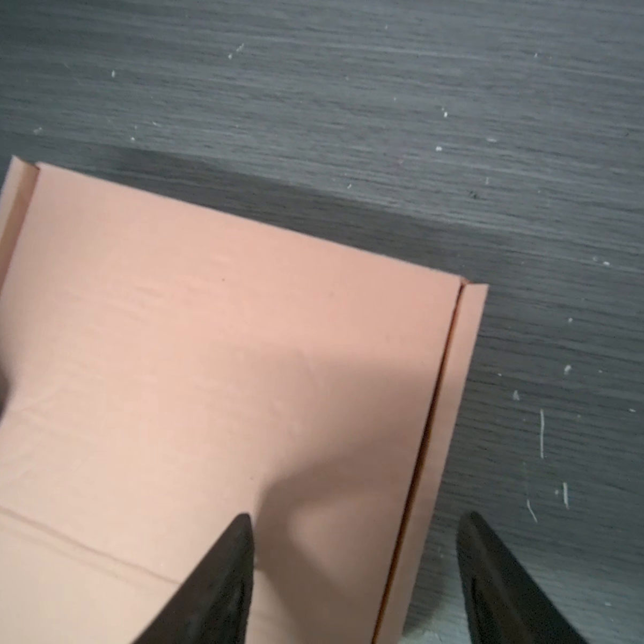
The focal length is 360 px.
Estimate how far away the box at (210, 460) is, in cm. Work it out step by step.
True span ≈ 13.0 cm
Edge pixels: (5, 405), (429, 519)
Apparent span = √((429 - 5)² + (519 - 405)²) = 439 px
Depth = focal length × true span / apparent span = 360 × 13.0 / 439 = 10.7 cm
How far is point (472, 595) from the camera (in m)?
0.08
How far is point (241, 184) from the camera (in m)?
0.16
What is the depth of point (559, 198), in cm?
14.4
